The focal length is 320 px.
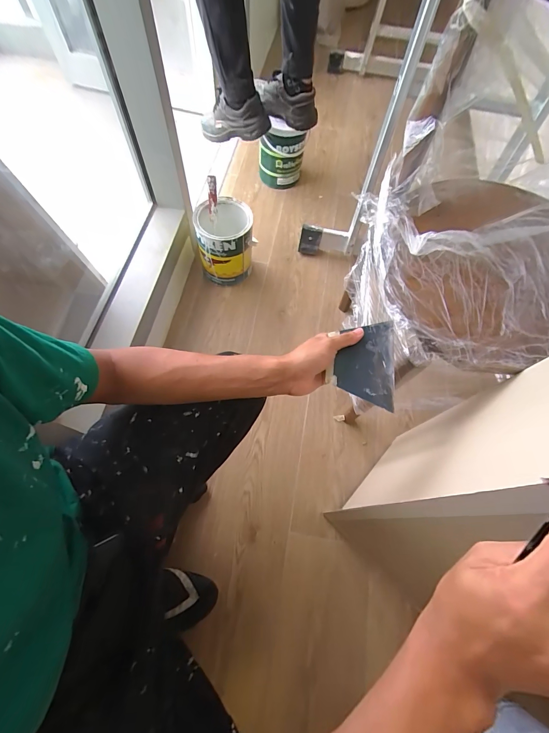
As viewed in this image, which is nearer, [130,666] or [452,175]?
[130,666]

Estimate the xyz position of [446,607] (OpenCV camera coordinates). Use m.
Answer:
(0.119, 0.167, 0.219)

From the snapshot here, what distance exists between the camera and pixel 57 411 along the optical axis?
1.136 ft

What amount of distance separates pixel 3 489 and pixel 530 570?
388mm

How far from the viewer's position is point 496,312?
530 millimetres

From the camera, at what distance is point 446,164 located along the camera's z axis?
65.0 cm

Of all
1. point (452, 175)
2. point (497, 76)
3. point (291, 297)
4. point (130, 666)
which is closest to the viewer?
point (130, 666)

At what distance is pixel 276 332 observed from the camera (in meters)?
1.013

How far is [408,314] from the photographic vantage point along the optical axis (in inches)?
20.66

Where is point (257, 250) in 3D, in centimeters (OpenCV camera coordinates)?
(-5.8, -40.0, 109.1)

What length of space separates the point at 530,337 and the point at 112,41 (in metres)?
1.032

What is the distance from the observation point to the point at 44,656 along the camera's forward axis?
0.288 meters

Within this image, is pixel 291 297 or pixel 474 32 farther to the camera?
pixel 291 297

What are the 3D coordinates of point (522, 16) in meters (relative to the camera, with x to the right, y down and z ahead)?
(0.322, -0.454, 0.410)

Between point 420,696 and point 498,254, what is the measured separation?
646 millimetres

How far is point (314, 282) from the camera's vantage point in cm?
105.9

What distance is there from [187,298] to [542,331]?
3.009ft

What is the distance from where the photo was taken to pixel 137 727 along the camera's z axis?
35.8 cm

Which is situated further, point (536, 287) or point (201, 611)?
point (201, 611)

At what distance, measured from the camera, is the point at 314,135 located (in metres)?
1.302

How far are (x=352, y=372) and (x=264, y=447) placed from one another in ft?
1.518

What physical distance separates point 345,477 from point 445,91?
0.799 metres

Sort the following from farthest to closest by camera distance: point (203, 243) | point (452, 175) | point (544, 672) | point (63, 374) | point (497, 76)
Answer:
point (203, 243) > point (452, 175) > point (497, 76) > point (63, 374) > point (544, 672)
